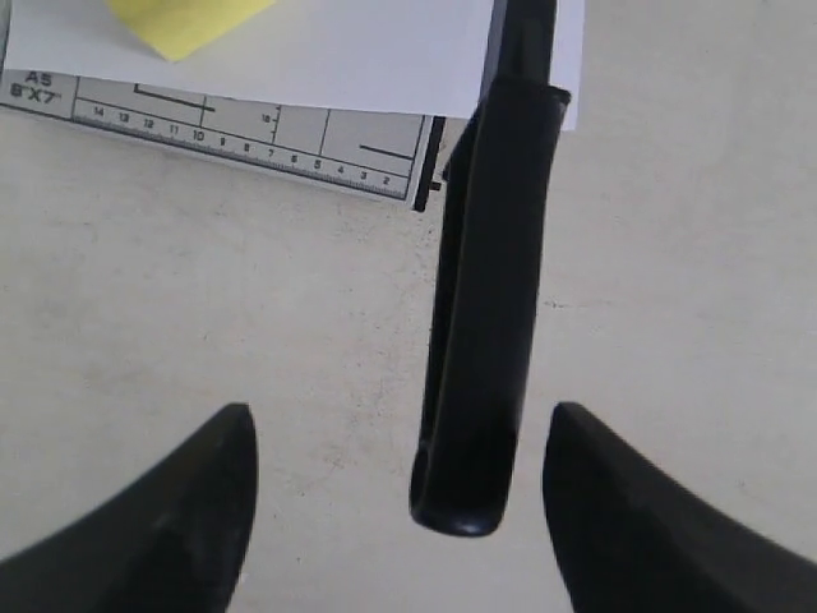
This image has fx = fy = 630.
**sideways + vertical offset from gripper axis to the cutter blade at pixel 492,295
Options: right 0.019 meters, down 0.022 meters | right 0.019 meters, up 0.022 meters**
right 0.019 meters, up 0.022 meters

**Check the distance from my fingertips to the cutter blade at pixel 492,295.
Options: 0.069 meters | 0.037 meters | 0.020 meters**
0.037 meters

